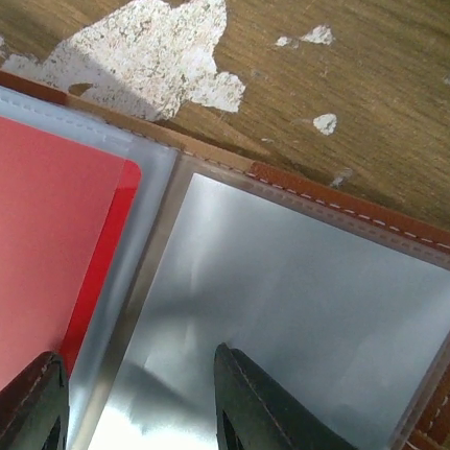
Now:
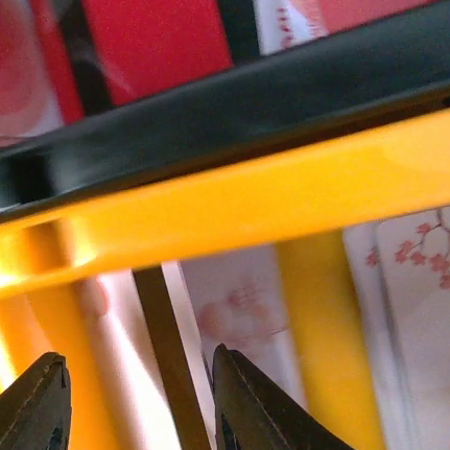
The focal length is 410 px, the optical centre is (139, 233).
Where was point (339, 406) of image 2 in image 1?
out of view
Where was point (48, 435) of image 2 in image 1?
on the gripper
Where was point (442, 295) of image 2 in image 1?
out of view
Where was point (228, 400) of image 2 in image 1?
on the gripper
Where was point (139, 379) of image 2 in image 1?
out of view
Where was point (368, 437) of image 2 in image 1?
out of view
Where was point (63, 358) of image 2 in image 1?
on the gripper
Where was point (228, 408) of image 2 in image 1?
on the gripper
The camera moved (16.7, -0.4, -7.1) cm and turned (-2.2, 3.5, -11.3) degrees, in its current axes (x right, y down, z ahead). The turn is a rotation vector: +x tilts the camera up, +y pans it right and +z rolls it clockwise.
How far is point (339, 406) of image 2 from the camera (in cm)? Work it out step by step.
In image 1: out of view, so can't triangulate
Depth by eye ≈ 11.8 cm
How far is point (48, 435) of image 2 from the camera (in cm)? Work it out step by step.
In image 1: it moves with the camera, so can't triangulate
Depth by eye ≈ 8.2 cm
